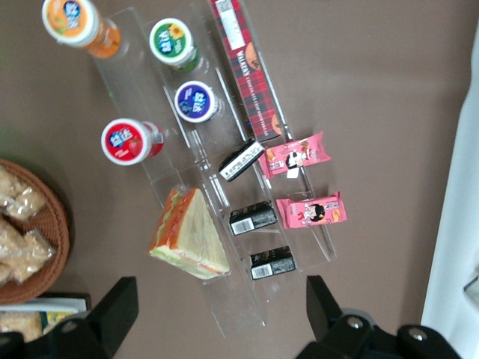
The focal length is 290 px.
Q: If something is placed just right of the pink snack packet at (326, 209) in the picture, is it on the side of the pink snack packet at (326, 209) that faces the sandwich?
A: no
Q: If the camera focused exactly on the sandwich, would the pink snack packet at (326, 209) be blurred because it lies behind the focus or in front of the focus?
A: behind the focus
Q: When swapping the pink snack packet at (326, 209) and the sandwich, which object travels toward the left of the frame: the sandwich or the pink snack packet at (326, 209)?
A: the pink snack packet
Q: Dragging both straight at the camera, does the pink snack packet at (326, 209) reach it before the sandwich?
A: no
